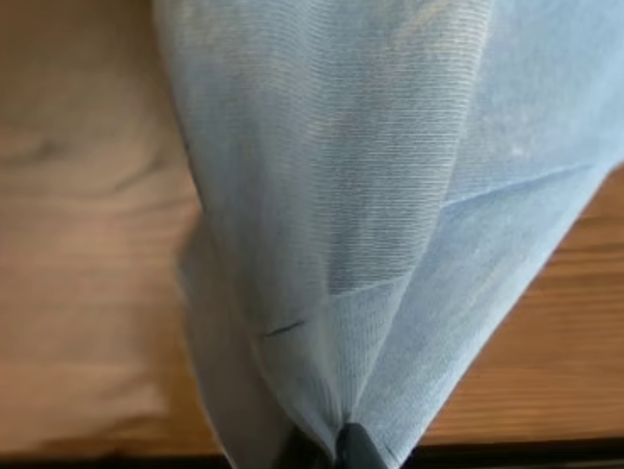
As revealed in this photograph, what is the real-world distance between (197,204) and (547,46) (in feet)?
0.49

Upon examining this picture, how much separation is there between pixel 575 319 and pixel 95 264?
0.27m

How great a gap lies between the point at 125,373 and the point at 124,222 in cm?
9.3

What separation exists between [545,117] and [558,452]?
299 millimetres

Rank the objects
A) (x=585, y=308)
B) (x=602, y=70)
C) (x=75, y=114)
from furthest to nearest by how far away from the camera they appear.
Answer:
(x=585, y=308)
(x=602, y=70)
(x=75, y=114)

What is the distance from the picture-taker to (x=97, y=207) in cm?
21.5

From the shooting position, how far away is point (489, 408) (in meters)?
0.36

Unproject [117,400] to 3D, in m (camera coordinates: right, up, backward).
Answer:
(-0.101, -0.086, -0.287)

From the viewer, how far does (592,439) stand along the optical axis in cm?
42.3

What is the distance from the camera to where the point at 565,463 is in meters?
0.40

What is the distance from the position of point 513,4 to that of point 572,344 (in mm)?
226

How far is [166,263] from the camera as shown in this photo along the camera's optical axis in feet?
0.78

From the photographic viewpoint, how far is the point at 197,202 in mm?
223

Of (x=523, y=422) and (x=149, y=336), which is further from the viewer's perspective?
(x=523, y=422)

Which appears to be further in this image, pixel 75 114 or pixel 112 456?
pixel 112 456

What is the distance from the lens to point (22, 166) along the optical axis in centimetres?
20.0

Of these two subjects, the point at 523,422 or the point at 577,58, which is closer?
the point at 577,58

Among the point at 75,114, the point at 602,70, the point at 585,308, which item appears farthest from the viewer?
the point at 585,308

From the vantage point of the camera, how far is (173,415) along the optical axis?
304mm

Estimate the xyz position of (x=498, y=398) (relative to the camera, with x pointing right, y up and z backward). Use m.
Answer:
(0.124, -0.109, -0.357)

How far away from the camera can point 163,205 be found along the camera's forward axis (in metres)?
0.22

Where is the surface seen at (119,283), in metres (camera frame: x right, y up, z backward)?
(-0.083, -0.021, -0.240)

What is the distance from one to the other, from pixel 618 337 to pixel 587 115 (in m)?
0.18
